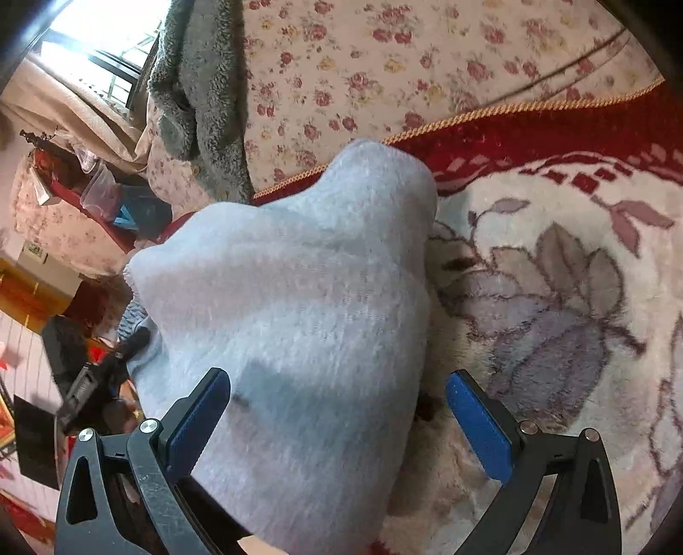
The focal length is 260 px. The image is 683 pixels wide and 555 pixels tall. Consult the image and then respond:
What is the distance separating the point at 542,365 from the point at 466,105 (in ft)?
0.953

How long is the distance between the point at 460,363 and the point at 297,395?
0.094 m

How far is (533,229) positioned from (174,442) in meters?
0.222

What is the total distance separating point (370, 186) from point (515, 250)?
10.5 cm

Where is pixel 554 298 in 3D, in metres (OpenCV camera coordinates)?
(0.123, 0.003, 0.111)

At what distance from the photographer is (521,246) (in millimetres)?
141

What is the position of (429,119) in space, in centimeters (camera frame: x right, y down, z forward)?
(11.4, -21.6, 25.9)

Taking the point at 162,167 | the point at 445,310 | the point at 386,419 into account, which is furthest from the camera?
the point at 162,167

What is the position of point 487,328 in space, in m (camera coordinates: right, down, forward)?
(0.087, 0.020, 0.134)

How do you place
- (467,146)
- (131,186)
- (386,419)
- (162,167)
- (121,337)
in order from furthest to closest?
(131,186) > (162,167) > (467,146) > (121,337) > (386,419)

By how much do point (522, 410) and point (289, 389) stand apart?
11.6cm

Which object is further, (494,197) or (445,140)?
(445,140)

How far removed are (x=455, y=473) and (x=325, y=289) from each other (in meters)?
0.123

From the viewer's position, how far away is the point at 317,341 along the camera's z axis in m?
0.107

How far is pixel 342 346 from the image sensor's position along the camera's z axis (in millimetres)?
104

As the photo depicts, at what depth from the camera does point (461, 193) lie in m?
0.211

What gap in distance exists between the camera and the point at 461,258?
174mm

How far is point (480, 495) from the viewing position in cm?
9.2

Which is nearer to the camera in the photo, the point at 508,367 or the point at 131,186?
the point at 508,367

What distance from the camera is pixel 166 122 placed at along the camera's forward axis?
40.4 centimetres

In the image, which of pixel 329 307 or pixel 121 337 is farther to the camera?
pixel 121 337

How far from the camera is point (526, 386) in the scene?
103 mm

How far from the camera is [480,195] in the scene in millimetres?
190
